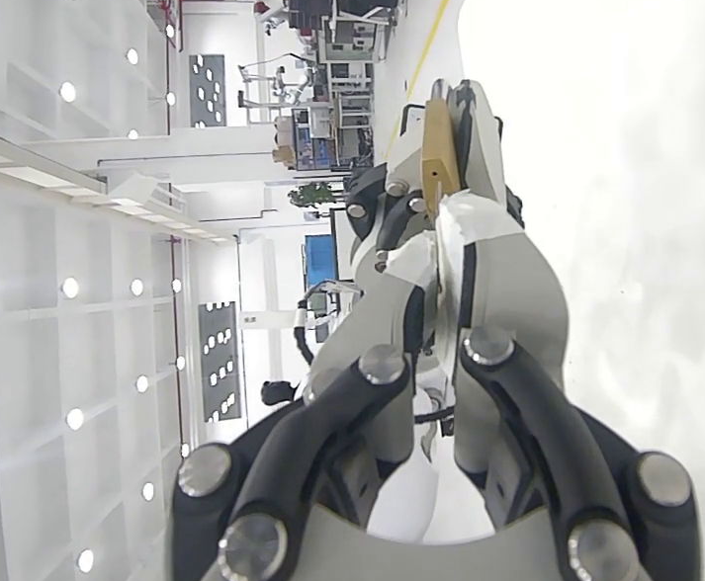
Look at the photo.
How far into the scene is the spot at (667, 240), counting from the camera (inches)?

12.0in.

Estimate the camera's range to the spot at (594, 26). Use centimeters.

35.0cm.

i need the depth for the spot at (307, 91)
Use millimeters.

6648mm.

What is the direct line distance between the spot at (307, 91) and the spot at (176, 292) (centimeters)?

371.1cm.

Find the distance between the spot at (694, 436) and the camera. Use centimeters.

30.7cm.

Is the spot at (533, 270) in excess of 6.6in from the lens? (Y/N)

N.

